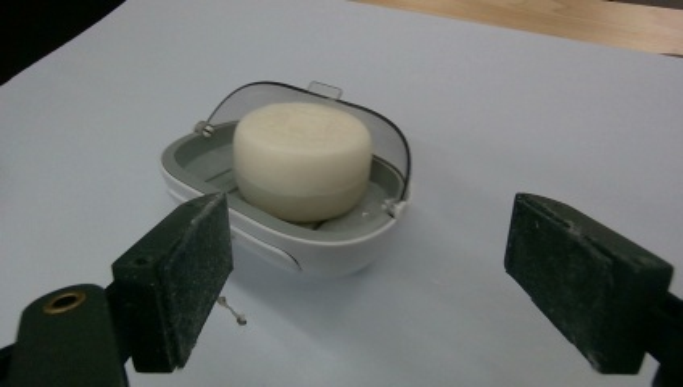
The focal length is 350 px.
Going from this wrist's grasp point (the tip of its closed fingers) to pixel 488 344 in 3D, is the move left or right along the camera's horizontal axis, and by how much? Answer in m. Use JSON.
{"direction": "right", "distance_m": 0.058}

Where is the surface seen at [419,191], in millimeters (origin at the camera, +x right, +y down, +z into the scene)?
(47, -1, 209)

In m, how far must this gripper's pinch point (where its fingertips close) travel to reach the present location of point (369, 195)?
0.048

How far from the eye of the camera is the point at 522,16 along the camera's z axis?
299mm

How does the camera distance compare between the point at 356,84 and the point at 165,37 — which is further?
the point at 165,37

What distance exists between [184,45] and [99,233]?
213 millimetres

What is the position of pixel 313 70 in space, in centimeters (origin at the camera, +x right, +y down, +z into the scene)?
(-2.3, -10.2, 29.2)

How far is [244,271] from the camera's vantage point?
201 millimetres

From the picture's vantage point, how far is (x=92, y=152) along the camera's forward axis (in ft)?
0.931

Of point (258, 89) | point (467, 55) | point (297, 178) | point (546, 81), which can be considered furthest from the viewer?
point (467, 55)

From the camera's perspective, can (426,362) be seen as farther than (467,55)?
No

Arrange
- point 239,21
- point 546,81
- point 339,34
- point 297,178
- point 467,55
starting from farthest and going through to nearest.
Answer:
point 239,21 > point 339,34 > point 467,55 > point 546,81 > point 297,178

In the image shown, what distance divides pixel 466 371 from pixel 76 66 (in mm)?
448

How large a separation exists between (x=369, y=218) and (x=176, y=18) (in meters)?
0.379

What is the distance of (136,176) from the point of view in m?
0.259

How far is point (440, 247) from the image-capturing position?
0.187m

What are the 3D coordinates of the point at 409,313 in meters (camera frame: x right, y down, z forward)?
(0.034, 0.059, 0.171)

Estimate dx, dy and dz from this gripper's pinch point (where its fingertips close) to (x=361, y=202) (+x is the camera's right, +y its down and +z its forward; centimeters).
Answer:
(0.0, -0.2, 4.6)

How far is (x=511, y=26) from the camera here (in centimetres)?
29.5

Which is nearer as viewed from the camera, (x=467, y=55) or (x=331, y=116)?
(x=331, y=116)

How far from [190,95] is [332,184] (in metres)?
0.218

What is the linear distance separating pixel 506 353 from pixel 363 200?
9.3 cm

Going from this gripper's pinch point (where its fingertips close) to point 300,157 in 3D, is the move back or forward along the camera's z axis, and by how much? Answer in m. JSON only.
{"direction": "forward", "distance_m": 0.030}

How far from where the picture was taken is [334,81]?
0.279 metres

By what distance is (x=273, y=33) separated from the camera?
1.102 feet

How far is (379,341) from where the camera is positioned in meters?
0.167
